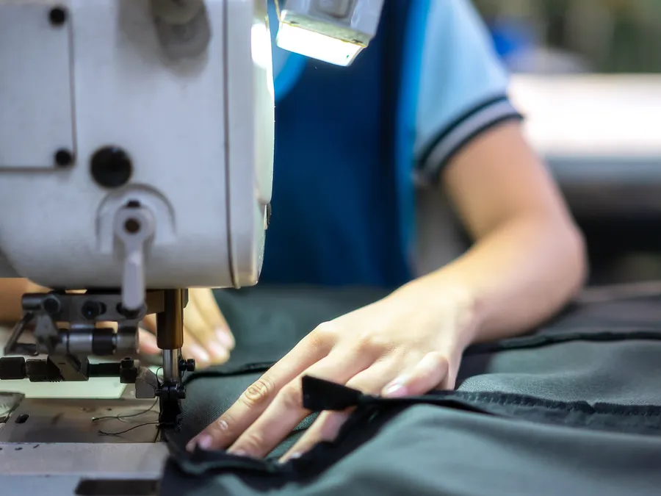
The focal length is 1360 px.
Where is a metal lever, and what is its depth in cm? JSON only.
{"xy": [134, 250], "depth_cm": 62.9}
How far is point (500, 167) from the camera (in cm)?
94.6
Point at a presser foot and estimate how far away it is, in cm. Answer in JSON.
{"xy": [172, 389], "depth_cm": 67.9}
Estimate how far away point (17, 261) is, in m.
0.64
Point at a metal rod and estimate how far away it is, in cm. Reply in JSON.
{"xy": [171, 320], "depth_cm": 66.9}
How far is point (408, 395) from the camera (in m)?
0.66
